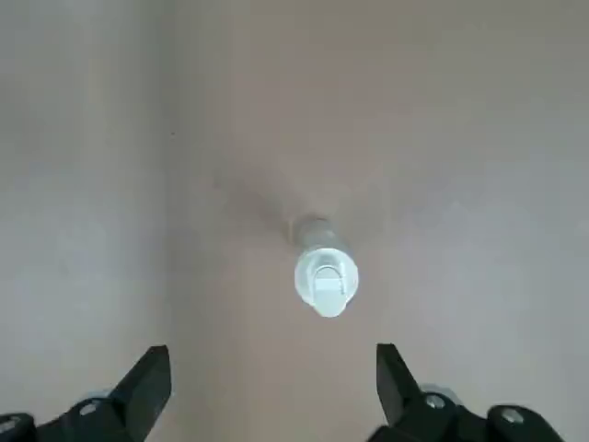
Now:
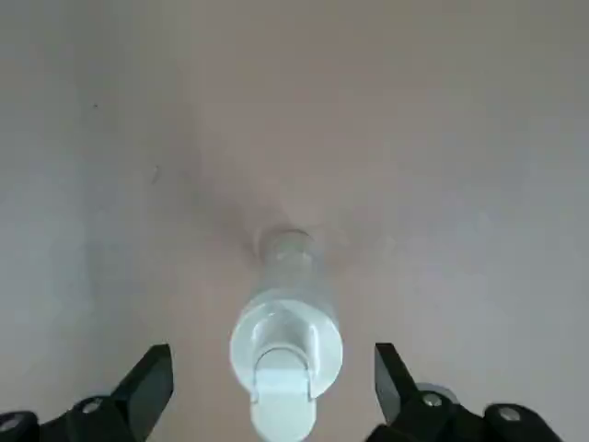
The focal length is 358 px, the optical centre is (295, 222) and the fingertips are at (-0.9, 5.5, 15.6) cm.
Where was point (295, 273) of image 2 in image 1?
[325, 242]
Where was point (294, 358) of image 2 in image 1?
[333, 272]
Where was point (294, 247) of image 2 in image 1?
[321, 228]
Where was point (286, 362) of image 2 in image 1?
[329, 274]
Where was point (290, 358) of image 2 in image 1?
[330, 272]
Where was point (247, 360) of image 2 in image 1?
[307, 284]
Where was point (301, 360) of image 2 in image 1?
[337, 273]
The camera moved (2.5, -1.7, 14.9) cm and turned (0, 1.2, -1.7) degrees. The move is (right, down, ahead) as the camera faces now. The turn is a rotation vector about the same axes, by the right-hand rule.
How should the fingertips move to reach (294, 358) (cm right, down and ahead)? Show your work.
In image 1: (333, 272)
Lens distortion: small
Corrected for the turn = (333, 272) rotated by (0, -1.2, 1.7) degrees = (324, 273)
Shift in y = 273 - 358 = -85 px
Pixels from centre = 273 - 222 = 51 px
Depth = (focal length * move down - pixels from centre * move ahead) / shift = (358 * (-1.7) - 51 * 14.9) / (-85) = (-608.6 - 759.9) / (-85) = -1368.5 / (-85) = 16.1 cm
Right of the camera = (x - centre x) * depth / focal length = (294 - 295) * 16.1 / 358 = 0.0 cm
Down from the camera = (y - centre y) * depth / focal length = (358 - 222) * 16.1 / 358 = 6.1 cm
From the fingertips = (right, down, depth) - fingertips = (0.0, 6.1, 16.1) - (-0.9, 5.5, 15.6) = (0.9, 0.6, 0.5) cm
Is that point where the fingertips would close? yes
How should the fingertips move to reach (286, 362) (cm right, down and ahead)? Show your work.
In image 1: (329, 274)
Lens distortion: small
Corrected for the turn = (329, 274) rotated by (0, -1.2, 1.7) degrees = (320, 275)
Shift in y = 275 - 362 = -87 px
Pixels from centre = 275 - 222 = 53 px
Depth = (focal length * move down - pixels from centre * move ahead) / shift = (358 * (-1.7) - 53 * 14.9) / (-87) = (-608.6 - 789.7) / (-87) = -1398.3 / (-87) = 16.1 cm
Right of the camera = (x - centre x) * depth / focal length = (286 - 295) * 16.1 / 358 = -0.4 cm
Down from the camera = (y - centre y) * depth / focal length = (362 - 222) * 16.1 / 358 = 6.3 cm
From the fingertips = (right, down, depth) - fingertips = (-0.4, 6.3, 16.1) - (-0.9, 5.5, 15.6) = (0.5, 0.8, 0.5) cm
Is that point where the fingertips would close? yes
